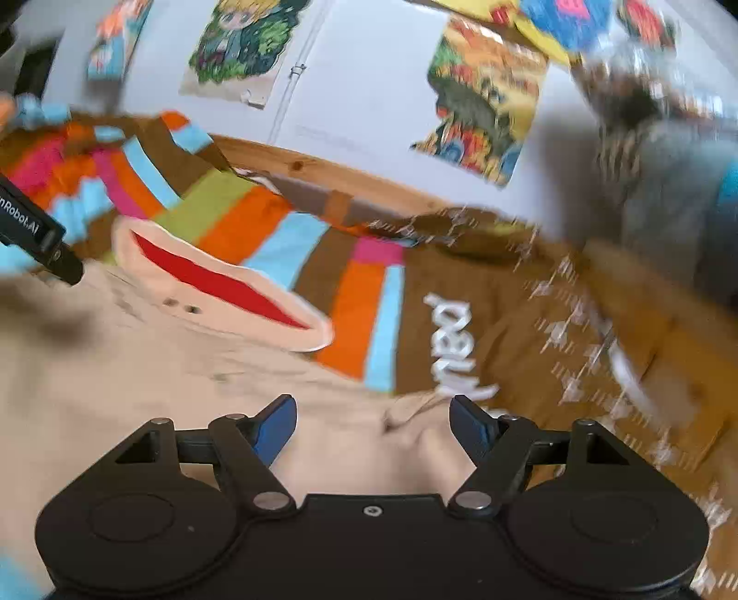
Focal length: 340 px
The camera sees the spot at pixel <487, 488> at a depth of 6.0 cm.
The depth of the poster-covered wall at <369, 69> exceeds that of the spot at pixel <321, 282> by 12.4 cm.
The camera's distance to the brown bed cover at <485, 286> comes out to 54.1 cm.
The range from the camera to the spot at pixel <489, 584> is 3.6 cm.
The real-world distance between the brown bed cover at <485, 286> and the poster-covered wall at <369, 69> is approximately 53.8 cm.
